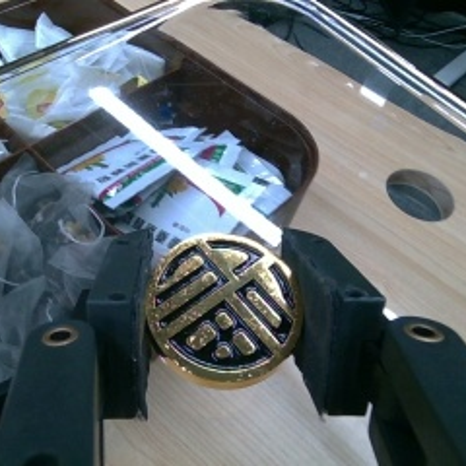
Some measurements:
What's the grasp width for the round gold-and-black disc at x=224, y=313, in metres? 0.032
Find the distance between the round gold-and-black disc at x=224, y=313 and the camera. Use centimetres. 8.7
